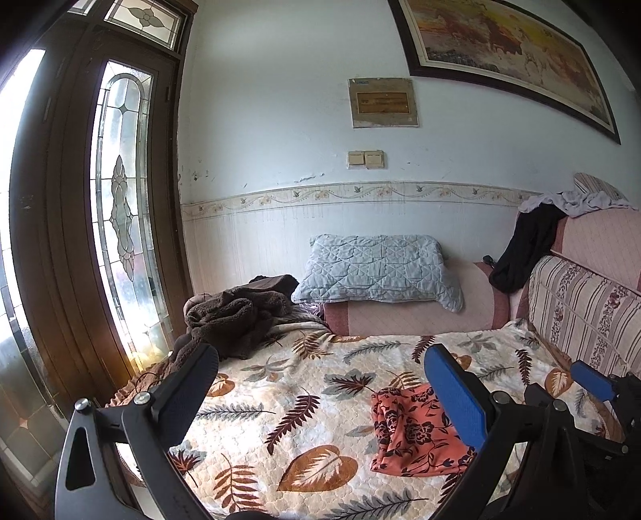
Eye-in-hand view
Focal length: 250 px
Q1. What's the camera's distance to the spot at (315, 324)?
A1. about 0.972 meters

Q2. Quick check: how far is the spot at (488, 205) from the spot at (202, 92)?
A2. about 1.759 meters

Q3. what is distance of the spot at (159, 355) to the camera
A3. about 1.079 meters

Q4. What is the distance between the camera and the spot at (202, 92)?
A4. about 1.077 meters

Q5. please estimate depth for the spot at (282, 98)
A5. about 1.040 meters

